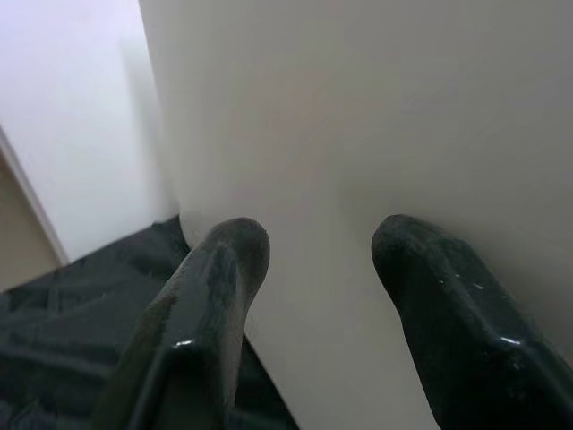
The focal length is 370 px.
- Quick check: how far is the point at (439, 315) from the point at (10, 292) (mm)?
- 524 millimeters.
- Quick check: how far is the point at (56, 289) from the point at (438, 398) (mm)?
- 481 millimeters.
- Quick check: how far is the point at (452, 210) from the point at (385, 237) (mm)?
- 18 millimeters.
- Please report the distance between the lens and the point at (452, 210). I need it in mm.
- 90 millimeters.
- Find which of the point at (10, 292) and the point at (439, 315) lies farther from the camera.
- The point at (10, 292).
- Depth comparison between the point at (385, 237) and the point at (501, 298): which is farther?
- The point at (385, 237).
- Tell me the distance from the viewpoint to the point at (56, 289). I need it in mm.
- 435 millimeters.
